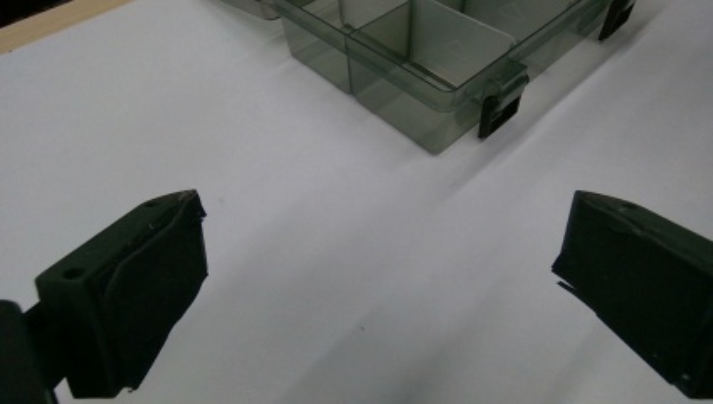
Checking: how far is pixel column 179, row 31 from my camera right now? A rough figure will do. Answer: 27 cm.
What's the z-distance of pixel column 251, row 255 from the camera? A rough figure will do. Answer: 16 cm.
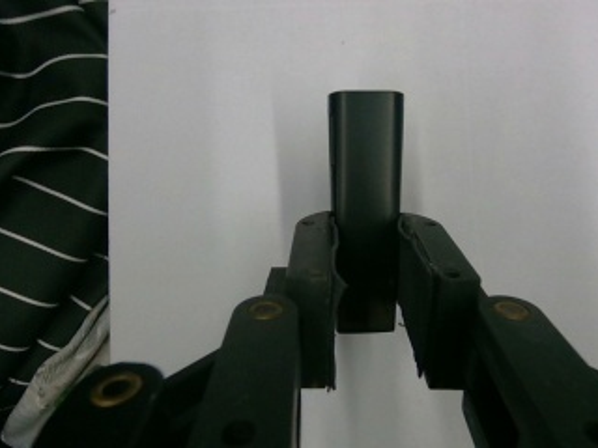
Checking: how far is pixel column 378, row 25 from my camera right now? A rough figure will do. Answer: 14 cm.
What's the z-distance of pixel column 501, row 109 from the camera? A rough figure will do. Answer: 13 cm.
